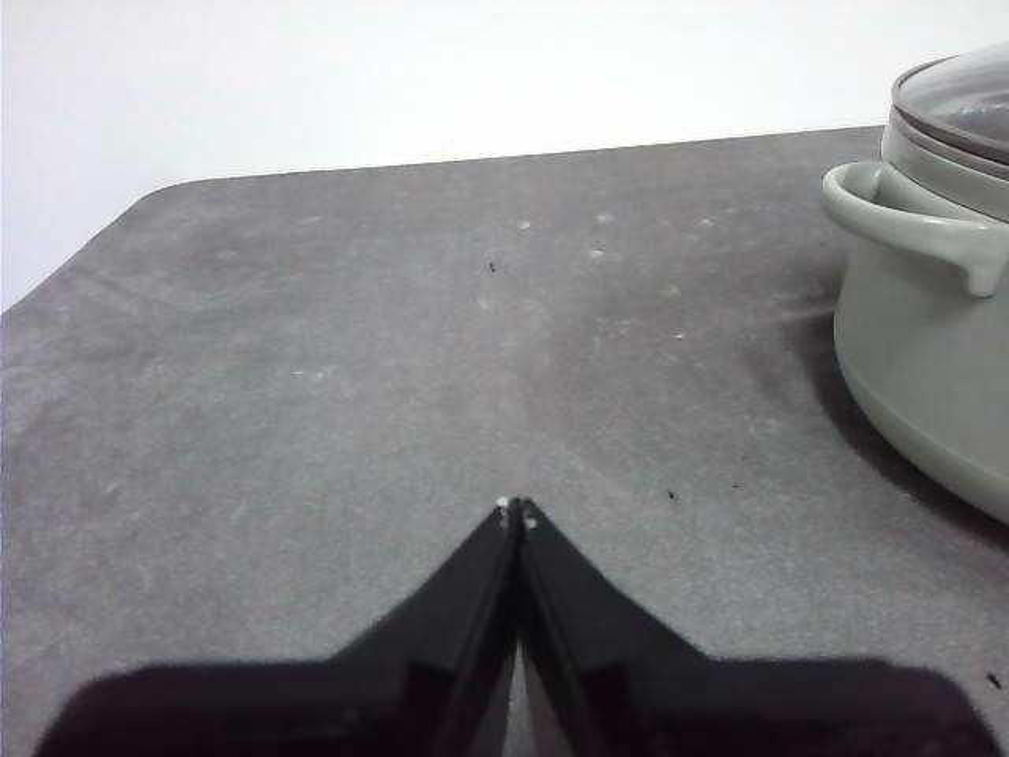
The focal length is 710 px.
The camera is 21.3 cm above the table.
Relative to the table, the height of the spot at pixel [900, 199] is 11.5 cm.
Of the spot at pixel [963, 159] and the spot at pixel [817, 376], the spot at pixel [817, 376] is lower.
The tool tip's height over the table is 11.8 cm.
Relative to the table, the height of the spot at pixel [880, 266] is 8.6 cm.
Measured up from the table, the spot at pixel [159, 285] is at 0.0 cm.
